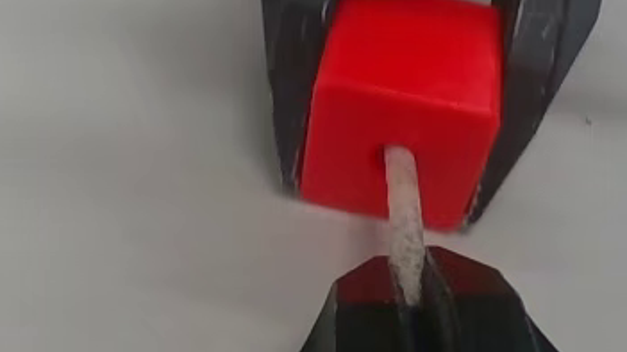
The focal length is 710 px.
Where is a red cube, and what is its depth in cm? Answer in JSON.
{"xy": [408, 79], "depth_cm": 10.8}
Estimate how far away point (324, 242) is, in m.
0.116
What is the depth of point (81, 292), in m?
0.103
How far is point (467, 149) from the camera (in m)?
0.108
